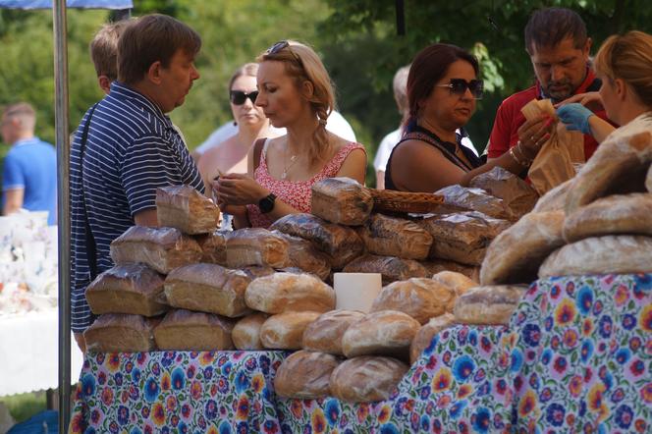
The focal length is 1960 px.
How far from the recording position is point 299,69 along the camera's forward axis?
753cm

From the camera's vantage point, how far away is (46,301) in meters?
10.3

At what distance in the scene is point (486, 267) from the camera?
4736 millimetres

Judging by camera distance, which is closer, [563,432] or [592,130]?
[563,432]

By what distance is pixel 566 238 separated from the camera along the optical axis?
4.34 meters

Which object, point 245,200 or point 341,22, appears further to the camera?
point 341,22

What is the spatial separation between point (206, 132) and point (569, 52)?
3126cm

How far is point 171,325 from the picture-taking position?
19.7 feet

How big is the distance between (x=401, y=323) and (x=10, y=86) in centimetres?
3215

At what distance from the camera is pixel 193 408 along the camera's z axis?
228 inches

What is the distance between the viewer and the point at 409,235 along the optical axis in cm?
609

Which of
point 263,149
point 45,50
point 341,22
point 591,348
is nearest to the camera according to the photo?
point 591,348

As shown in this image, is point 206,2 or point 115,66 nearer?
point 115,66

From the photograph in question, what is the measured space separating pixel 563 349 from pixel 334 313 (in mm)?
1312

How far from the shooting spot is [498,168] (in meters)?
6.66

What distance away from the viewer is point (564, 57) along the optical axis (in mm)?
7808

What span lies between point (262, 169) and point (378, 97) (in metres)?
34.4

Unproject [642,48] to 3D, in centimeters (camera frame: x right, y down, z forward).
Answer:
(89, -47, 552)

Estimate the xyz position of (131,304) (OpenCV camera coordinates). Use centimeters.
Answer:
(-62, 28, 621)

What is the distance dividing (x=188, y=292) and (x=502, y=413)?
182 cm

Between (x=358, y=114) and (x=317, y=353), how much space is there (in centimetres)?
3773

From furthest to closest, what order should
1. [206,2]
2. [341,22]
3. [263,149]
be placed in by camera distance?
[206,2]
[341,22]
[263,149]

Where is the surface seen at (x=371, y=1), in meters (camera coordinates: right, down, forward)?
(0.37, -1.73, 15.73)
